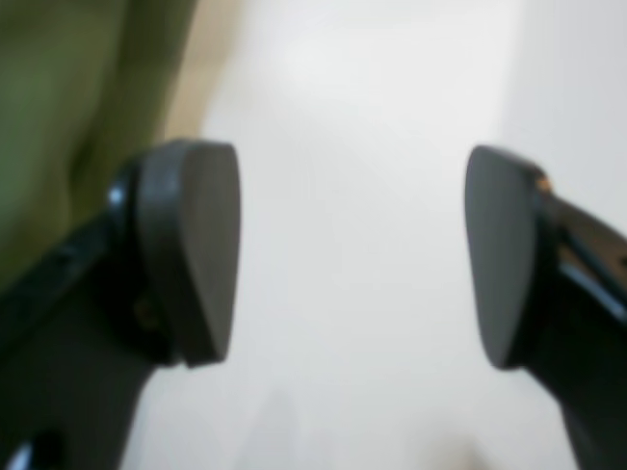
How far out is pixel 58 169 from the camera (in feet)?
0.653

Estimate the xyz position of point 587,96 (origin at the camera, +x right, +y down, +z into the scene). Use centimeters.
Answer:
(12.2, -6.1, 22.4)

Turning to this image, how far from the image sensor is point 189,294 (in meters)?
0.084

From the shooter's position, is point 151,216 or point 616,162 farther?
point 616,162

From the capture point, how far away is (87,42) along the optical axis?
0.712ft

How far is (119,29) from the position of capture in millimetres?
224

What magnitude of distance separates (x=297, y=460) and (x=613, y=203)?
0.164m

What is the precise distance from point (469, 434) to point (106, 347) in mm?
157

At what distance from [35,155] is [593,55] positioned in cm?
23.6

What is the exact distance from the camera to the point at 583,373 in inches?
2.85

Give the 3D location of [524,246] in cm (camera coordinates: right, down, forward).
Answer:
(3.3, 0.2, 8.0)

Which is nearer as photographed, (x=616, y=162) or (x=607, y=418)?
(x=607, y=418)

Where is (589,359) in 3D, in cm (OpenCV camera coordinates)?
(3.8, 1.7, 7.1)

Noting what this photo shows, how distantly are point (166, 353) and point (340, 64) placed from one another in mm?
170

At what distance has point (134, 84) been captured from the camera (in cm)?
22.3

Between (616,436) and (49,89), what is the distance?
0.216m

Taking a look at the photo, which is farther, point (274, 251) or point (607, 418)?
point (274, 251)

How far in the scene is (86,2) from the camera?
0.722ft

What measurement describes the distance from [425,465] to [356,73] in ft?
0.527

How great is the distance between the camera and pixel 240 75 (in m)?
0.228

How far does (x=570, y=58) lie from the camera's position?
9.00 inches
